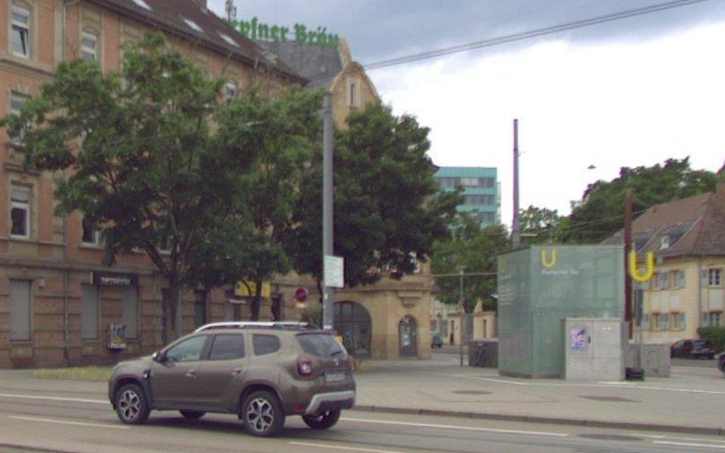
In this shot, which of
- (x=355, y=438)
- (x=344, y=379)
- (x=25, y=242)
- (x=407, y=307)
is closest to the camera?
(x=344, y=379)

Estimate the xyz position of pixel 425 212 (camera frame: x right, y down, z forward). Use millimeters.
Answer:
(2882, -617, 45474)

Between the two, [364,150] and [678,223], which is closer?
[364,150]

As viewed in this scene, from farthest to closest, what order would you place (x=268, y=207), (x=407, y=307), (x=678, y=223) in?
(x=678, y=223) > (x=407, y=307) > (x=268, y=207)

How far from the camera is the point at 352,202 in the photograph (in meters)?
38.0

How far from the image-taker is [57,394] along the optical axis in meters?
22.3

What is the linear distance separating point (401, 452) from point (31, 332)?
25287 millimetres

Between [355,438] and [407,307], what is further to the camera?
[407,307]

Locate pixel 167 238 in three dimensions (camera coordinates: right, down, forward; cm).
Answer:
(-768, 41, 3536)

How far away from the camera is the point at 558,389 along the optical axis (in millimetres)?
23688

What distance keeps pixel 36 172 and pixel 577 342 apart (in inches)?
801

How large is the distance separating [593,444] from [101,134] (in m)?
17.8

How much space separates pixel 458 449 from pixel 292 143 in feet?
72.5

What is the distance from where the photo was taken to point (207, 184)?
2872 centimetres

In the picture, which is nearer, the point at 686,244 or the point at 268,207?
the point at 268,207

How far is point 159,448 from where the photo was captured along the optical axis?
11.1 metres

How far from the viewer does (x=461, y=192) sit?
44.5 meters

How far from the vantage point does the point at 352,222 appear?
124ft

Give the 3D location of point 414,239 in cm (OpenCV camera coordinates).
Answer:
(219, 59, 4281)

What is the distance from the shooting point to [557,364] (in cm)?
2975

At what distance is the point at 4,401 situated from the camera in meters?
19.4

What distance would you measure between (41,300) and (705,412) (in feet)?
79.4

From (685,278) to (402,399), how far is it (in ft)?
219
